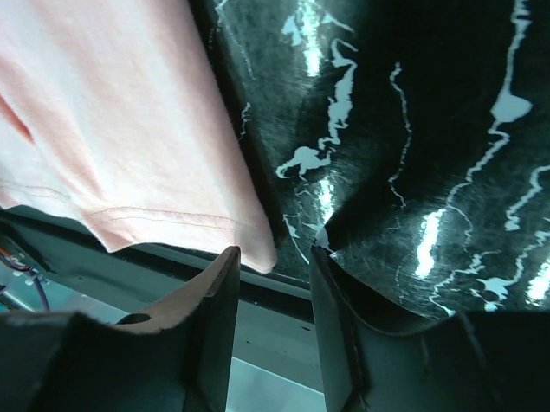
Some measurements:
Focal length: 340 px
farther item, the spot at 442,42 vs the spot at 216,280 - The spot at 216,280.
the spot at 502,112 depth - 7.8 centimeters.
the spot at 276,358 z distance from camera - 26.8 centimeters.
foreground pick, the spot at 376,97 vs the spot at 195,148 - The spot at 376,97.
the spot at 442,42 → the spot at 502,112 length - 2.2 centimeters.
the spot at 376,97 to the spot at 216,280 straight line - 6.9 centimeters.
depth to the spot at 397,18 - 7.4 centimeters.
